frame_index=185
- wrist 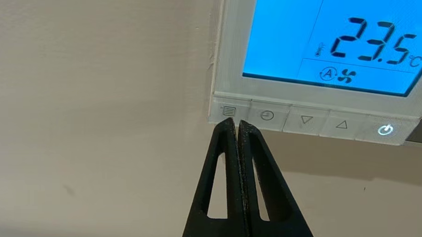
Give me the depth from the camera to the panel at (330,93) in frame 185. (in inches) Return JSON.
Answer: {"result_in": 4.5}
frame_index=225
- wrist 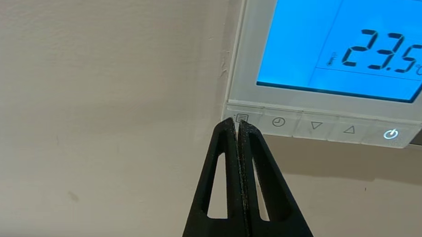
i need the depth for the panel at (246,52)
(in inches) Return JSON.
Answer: {"result_in": 4.2}
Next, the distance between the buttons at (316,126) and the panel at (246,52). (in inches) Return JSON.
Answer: {"result_in": 1.8}
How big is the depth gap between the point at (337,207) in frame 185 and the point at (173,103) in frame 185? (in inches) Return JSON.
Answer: {"result_in": 1.7}
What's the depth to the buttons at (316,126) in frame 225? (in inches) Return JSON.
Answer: {"result_in": 5.0}
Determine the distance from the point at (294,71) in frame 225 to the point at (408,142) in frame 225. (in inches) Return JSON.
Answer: {"result_in": 2.6}
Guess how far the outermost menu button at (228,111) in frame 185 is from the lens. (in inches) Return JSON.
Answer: {"result_in": 4.8}
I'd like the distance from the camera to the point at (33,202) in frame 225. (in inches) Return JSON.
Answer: {"result_in": 7.9}
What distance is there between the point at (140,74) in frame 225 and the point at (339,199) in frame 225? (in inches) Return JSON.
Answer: {"result_in": 5.7}
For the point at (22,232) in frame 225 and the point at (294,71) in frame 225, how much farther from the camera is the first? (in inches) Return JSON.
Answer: {"result_in": 4.6}
